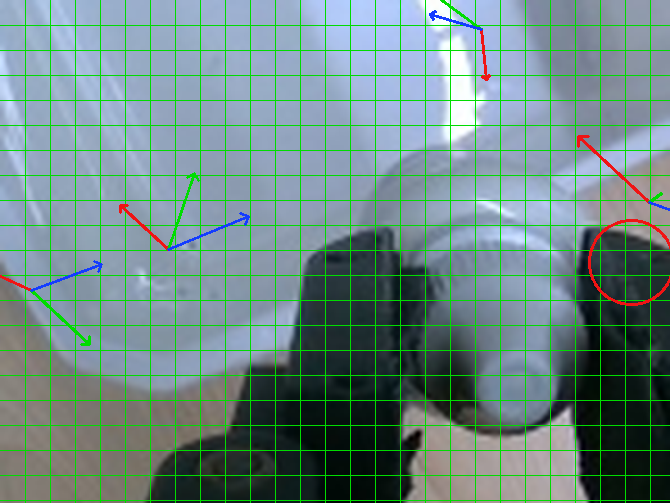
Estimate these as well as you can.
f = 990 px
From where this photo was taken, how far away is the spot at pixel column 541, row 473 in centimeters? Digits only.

32

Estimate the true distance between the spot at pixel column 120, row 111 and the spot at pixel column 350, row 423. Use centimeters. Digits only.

24

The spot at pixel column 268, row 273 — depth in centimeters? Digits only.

30

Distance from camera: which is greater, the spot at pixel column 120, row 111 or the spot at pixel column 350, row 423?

spot at pixel column 120, row 111

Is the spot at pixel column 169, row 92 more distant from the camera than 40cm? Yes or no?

no

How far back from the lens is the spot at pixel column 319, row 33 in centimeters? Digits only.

31

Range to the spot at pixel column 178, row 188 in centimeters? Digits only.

31

